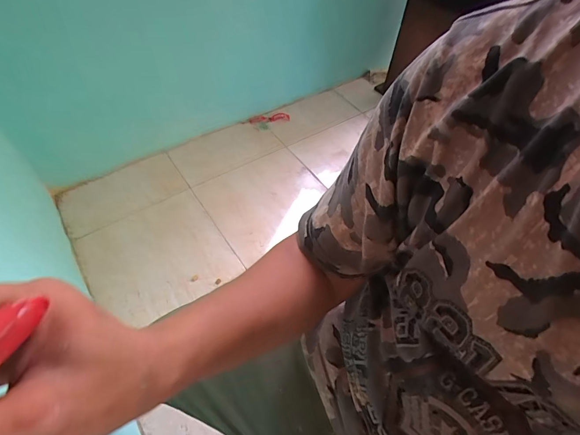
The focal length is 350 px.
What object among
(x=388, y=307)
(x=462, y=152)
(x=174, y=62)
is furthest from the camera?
(x=174, y=62)

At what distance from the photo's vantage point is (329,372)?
39.0cm

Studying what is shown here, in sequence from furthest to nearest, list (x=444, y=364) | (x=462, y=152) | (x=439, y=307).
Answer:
(x=444, y=364) > (x=439, y=307) > (x=462, y=152)

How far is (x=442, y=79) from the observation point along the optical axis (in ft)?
0.681

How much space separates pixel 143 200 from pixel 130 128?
307 millimetres

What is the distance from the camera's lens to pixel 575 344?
0.174m

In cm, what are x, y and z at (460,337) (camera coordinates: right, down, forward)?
(11.1, 7.8, 22.6)

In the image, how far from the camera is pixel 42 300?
143 mm

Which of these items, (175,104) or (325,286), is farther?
(175,104)

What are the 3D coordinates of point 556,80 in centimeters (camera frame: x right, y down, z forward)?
(13.2, -6.8, 17.3)

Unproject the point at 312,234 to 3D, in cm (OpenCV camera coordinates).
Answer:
(2.1, 1.6, 32.5)

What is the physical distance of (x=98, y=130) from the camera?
1202 mm

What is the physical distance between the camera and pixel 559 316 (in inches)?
6.87

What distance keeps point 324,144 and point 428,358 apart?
124.0 centimetres

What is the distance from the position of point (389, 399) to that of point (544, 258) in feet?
0.626

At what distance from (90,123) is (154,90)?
25.2 centimetres

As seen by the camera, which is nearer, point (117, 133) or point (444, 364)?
point (444, 364)

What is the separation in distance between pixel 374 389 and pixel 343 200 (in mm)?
172

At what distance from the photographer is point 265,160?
1326 millimetres

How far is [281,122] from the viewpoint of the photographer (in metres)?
1.535

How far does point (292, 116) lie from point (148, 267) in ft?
3.011

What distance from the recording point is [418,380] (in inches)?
10.48
